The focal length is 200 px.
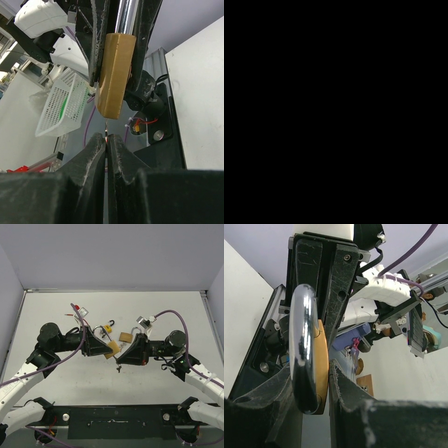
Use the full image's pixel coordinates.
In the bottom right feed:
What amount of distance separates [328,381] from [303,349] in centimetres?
2.4

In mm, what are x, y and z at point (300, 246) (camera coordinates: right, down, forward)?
(-30, -77, 172)

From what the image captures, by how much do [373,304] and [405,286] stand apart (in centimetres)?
9.2

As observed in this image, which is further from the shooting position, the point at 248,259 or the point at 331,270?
the point at 248,259

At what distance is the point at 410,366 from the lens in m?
2.680

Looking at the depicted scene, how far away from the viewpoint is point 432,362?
2555 millimetres

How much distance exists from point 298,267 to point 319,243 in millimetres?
27

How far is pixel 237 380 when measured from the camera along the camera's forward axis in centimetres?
46.1

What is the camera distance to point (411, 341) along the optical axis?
709 millimetres

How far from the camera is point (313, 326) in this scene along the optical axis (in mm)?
87

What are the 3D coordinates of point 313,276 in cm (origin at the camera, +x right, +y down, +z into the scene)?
(-2.0, -5.4, 18.4)

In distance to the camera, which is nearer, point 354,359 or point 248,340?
point 248,340

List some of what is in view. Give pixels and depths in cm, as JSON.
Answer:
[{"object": "shackle", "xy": [303, 350], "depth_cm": 8.0}]

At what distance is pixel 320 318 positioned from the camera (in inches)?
7.84

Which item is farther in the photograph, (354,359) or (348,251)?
(354,359)

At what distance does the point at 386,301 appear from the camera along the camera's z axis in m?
0.466

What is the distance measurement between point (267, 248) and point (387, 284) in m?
0.483

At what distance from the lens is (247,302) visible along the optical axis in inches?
23.44
